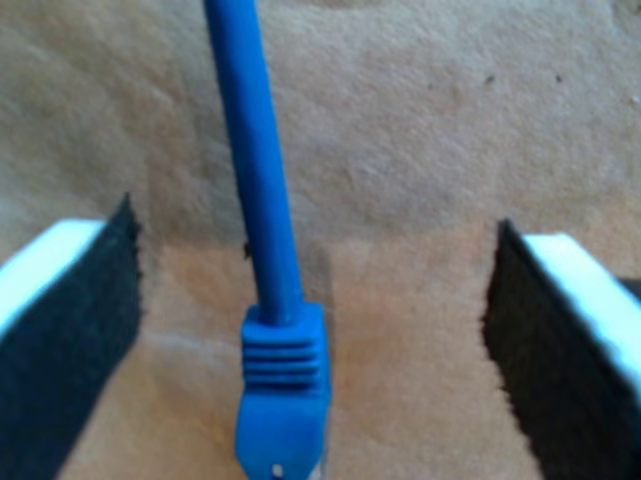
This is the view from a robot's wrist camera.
- what's the real distance the point at [619, 50] to the point at [309, 27]
(in centimetres) Number only.
= 4.9
- The point at [481, 42] is how far from the camera, in centimetres? Number only.
= 9.4
- Quick one: depth of the brown paper seen at [401, 130], in centimetres? Number only.
= 9.8
